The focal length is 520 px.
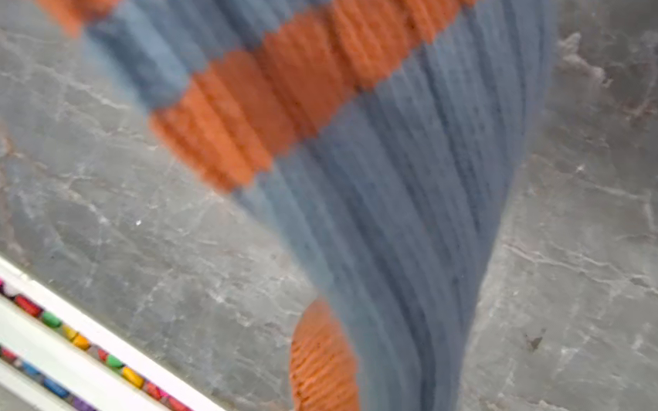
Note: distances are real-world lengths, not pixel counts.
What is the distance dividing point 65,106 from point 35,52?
2.1 cm

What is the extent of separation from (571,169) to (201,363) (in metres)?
0.169

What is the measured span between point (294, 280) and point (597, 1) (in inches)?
5.73

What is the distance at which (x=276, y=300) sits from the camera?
8.58 inches

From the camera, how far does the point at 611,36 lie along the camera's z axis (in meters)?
0.156

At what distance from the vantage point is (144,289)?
23.2 centimetres

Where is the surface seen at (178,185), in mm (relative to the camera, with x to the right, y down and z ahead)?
(-56, -8, 212)

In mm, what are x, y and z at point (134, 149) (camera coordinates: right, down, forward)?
(-72, -21, 212)

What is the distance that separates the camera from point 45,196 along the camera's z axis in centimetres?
22.9

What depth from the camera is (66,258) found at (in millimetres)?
236

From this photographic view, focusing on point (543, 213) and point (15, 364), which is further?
point (15, 364)

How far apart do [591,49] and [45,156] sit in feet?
0.684

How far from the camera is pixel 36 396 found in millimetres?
267

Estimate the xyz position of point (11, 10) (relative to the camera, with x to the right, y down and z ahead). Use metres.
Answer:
(-0.115, -0.068, 0.206)

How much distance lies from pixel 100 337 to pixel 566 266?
0.197 m

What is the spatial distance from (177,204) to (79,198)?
0.041 metres

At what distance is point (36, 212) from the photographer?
0.233 metres

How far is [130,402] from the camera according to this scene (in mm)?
256

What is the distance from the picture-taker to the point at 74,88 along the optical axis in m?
0.210
